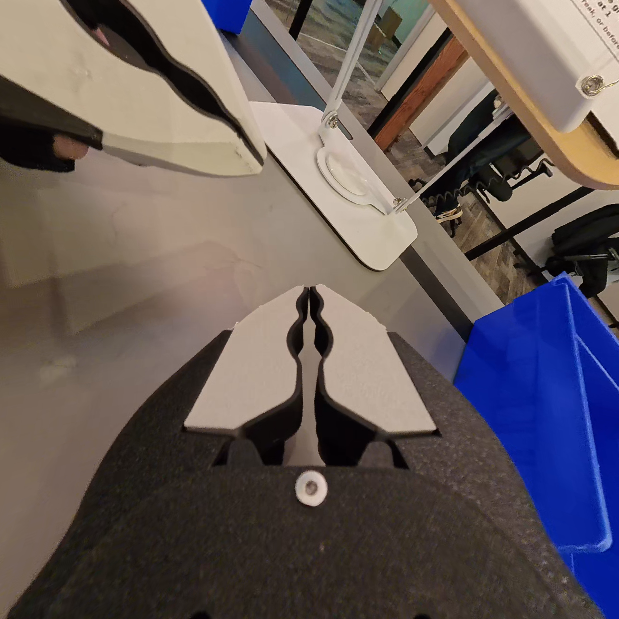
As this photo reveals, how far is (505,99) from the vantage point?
18.2cm

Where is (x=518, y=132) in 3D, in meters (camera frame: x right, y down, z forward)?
(1.291, -1.096, 1.603)

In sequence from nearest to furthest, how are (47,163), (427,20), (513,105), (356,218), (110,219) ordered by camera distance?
(47,163) < (110,219) < (513,105) < (356,218) < (427,20)

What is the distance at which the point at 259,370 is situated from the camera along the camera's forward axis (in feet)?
0.26

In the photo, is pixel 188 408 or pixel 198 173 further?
pixel 198 173

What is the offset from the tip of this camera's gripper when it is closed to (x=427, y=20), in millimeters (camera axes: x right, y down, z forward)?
(1277, -3111, 2658)

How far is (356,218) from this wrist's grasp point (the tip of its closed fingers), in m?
0.18

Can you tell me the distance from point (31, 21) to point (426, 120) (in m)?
4.10

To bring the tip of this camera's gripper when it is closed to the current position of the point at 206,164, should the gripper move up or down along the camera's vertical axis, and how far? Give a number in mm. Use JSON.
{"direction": "up", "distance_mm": 44}

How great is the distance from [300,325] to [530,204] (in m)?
4.55

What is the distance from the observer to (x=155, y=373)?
13.0 cm

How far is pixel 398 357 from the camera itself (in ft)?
0.28

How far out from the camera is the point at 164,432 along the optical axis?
0.202ft

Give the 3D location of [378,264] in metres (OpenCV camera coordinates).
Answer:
(0.073, -0.048, 0.274)

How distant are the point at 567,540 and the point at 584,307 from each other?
0.28 metres

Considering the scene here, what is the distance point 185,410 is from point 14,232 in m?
0.14

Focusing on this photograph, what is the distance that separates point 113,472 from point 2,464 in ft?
0.27

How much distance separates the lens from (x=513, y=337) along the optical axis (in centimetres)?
24.6

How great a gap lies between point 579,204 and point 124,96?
461.5 cm

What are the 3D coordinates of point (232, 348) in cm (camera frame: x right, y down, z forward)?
(-2.6, 1.3, 8.6)

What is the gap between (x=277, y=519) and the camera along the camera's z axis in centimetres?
4.5

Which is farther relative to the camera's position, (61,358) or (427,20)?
(427,20)

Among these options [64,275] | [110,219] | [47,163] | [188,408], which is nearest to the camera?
[188,408]

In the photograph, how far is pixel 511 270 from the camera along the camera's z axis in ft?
10.38

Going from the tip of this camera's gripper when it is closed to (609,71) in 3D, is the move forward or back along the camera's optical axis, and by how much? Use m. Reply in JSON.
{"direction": "forward", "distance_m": 0.022}

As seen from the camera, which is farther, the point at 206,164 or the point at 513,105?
the point at 513,105

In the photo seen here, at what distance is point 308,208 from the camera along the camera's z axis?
257mm
